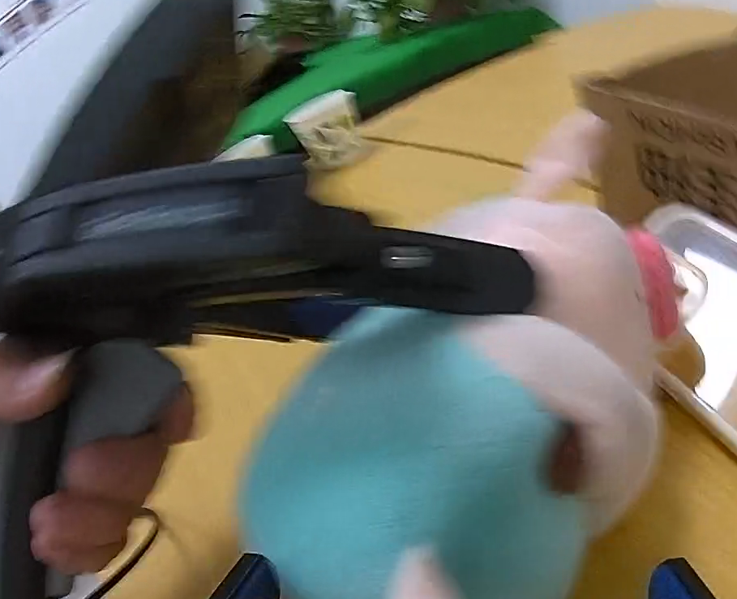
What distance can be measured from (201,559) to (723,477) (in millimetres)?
256

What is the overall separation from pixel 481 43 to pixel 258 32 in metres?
1.315

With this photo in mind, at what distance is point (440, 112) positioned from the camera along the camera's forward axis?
1.820 feet

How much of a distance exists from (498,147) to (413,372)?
35.5 cm

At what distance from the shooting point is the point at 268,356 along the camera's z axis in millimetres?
335

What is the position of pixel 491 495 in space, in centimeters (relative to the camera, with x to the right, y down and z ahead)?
(2.6, 4.2, 9.9)

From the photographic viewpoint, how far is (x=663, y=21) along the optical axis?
0.644 m

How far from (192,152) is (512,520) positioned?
144 millimetres

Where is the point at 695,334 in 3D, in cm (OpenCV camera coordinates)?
(14.5, 0.9, 19.0)

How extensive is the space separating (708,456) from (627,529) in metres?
0.044

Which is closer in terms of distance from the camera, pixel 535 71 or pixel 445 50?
pixel 535 71

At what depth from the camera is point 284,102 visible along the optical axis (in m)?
1.118

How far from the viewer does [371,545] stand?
99 millimetres

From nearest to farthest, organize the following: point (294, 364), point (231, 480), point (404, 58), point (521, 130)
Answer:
point (231, 480)
point (294, 364)
point (521, 130)
point (404, 58)

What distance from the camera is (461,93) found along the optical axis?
1.931 feet

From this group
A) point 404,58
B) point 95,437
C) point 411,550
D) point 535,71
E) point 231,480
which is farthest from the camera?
point 404,58

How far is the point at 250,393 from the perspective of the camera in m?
0.315

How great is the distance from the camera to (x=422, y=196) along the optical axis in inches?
15.79

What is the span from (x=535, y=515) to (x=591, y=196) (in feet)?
0.862

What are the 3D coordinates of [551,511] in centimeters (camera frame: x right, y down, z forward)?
(4.3, 5.0, 10.5)

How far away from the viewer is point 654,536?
140mm

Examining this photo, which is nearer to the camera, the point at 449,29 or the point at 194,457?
the point at 194,457

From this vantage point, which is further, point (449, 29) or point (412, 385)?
point (449, 29)
